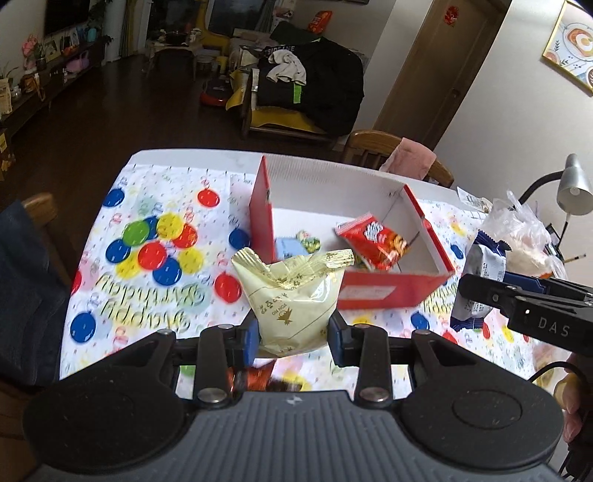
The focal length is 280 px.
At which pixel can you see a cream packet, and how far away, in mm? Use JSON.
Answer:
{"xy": [292, 303], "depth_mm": 133}

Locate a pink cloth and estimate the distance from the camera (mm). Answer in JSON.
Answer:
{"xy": [411, 158], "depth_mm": 909}

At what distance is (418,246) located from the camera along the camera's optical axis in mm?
443

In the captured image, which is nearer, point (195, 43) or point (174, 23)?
point (195, 43)

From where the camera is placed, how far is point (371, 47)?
168.8 cm

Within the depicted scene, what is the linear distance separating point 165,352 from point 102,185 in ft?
5.66

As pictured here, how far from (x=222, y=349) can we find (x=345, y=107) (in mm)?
2147

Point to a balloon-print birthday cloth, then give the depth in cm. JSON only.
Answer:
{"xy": [148, 281], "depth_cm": 33.6}

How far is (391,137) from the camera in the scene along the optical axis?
2.897 ft

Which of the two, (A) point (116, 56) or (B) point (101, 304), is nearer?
(B) point (101, 304)

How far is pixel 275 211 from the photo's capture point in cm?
49.4

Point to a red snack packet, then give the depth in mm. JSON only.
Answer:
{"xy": [374, 241], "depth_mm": 419}

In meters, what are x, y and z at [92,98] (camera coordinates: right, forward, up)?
(-2.093, 1.996, 1.548)

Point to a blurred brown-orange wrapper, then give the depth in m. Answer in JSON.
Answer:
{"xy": [259, 377], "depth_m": 0.258}

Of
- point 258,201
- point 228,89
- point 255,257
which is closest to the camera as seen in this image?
point 255,257

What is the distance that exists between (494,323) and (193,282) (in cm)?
59.4

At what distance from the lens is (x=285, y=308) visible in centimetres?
13.3

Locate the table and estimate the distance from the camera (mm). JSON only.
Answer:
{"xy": [155, 163], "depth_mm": 493}

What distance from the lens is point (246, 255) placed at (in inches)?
5.50

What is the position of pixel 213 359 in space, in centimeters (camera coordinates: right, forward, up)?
(-2.5, 7.8, -3.4)

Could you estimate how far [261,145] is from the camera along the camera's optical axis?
2.01 m

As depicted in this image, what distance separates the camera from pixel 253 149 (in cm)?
194.0

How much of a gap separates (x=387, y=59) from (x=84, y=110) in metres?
2.72
